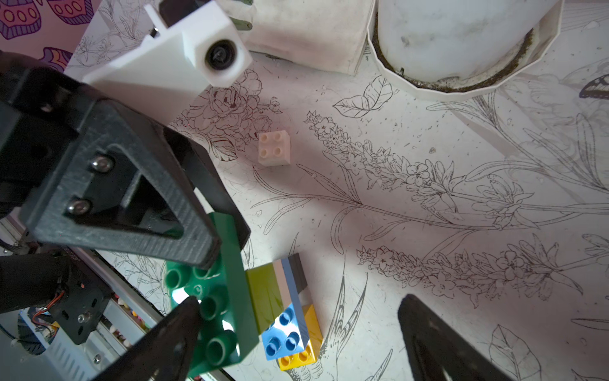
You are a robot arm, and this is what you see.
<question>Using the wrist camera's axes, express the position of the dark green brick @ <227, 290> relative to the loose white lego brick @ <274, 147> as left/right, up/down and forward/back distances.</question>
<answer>left 6 mm, then down 83 mm, then back 139 mm</answer>
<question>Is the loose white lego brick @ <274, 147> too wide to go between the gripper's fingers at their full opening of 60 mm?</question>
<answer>nope</answer>
